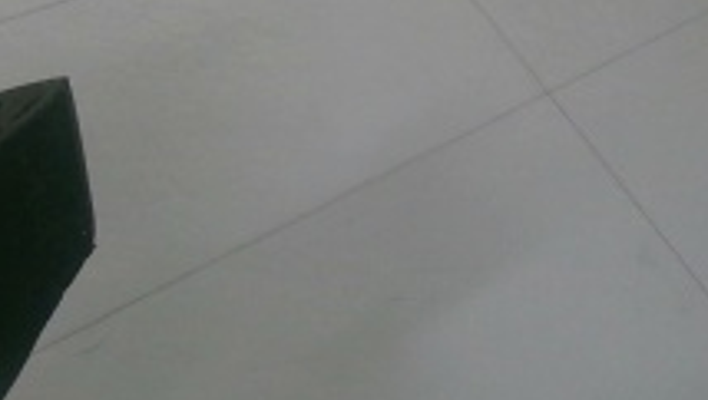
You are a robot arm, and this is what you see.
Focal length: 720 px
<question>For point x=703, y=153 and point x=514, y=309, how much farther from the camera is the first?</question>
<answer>0.031 meters.</answer>
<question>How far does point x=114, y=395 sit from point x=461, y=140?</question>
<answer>0.114 meters.</answer>
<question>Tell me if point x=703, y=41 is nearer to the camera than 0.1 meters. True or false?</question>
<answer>False.</answer>
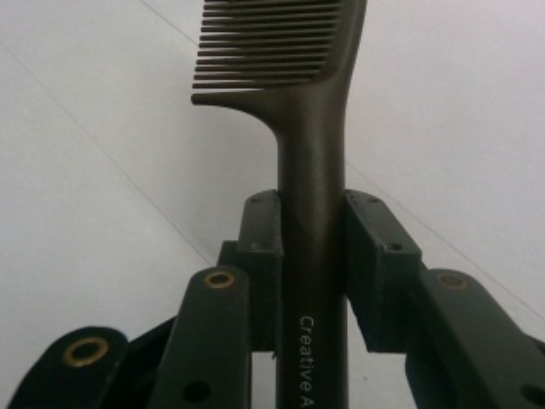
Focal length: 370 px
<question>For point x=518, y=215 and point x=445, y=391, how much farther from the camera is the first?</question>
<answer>0.138 meters.</answer>
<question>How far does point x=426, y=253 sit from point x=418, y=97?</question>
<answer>0.101 meters.</answer>
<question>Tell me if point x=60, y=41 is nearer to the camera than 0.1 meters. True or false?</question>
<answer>False.</answer>
